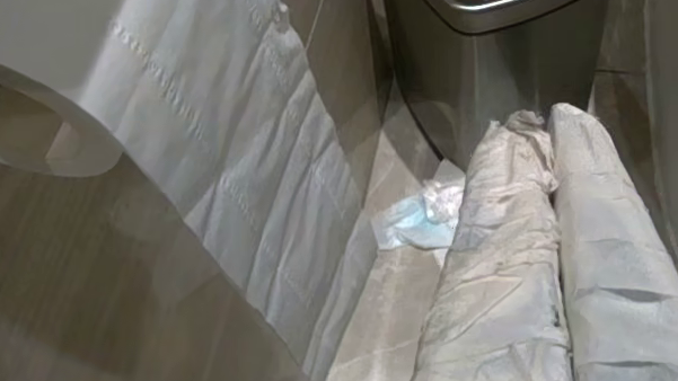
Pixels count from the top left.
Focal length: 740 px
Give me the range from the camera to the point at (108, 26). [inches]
About 8.1 in from the camera.
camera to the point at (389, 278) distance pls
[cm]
Close to 80.1 cm.
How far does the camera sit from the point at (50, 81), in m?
It's about 0.192 m away.
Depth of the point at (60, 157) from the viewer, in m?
I'd estimate 0.233 m.
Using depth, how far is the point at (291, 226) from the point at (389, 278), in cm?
It's about 47.3 cm.
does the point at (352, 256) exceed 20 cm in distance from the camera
yes
